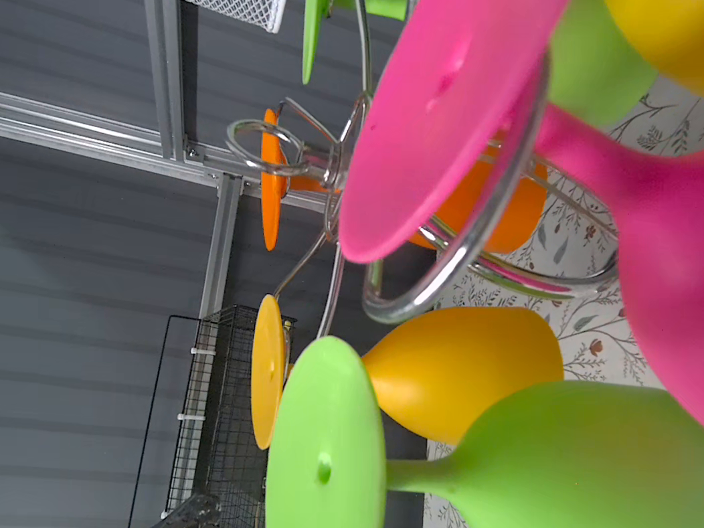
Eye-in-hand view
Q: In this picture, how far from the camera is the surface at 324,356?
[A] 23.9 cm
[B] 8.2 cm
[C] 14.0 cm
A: [C] 14.0 cm
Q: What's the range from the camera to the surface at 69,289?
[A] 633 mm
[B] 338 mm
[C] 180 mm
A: [A] 633 mm
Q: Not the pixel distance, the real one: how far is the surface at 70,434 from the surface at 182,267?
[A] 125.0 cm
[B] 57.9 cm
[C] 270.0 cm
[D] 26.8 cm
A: [D] 26.8 cm
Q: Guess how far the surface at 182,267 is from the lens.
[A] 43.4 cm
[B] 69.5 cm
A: [B] 69.5 cm
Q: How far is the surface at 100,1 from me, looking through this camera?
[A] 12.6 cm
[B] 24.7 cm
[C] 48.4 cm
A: [C] 48.4 cm
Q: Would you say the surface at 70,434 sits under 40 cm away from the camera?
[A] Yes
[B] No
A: [B] No
